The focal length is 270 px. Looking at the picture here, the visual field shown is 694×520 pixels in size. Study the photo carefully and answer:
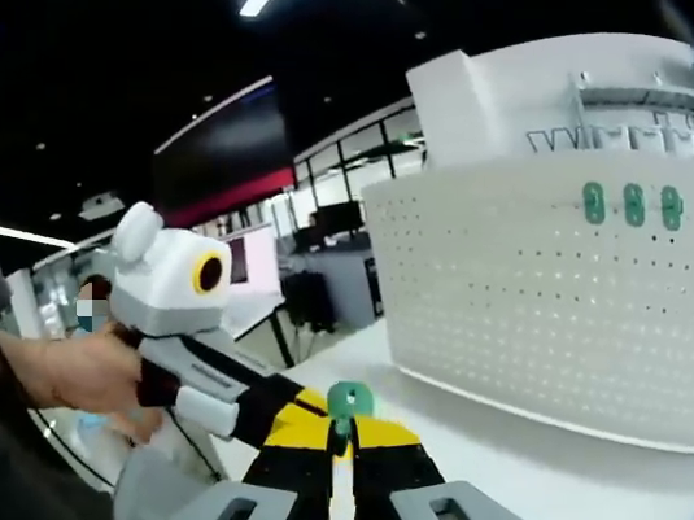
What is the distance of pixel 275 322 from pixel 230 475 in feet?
2.272

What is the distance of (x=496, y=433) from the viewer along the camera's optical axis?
298 mm

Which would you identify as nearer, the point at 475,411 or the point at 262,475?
the point at 262,475

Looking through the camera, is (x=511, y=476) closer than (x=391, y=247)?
Yes

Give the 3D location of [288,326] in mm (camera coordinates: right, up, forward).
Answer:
(-670, -753, 3041)

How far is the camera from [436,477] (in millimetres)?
56

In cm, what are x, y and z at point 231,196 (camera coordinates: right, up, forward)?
(-32.5, 18.7, 72.1)

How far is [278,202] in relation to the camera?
20.311 ft

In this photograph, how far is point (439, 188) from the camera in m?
0.358

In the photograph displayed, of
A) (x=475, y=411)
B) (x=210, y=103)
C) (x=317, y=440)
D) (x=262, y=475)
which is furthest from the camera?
(x=210, y=103)

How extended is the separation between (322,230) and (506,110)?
2.366 metres

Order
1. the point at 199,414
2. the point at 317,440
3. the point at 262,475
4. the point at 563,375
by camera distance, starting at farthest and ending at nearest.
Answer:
the point at 563,375, the point at 199,414, the point at 317,440, the point at 262,475

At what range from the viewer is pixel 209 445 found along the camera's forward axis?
37.6cm

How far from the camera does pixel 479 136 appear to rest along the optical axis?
221.4 centimetres

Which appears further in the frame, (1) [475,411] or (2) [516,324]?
(1) [475,411]

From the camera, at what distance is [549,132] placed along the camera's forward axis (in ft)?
6.009

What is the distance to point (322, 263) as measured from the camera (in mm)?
2756

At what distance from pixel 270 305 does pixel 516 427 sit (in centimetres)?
69.4

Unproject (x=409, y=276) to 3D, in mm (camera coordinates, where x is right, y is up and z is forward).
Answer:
(103, -27, 448)

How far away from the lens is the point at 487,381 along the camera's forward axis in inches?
14.34

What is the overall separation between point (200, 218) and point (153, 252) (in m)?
0.748

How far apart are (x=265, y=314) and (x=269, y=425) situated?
669mm

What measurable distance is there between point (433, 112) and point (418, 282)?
105.71 inches
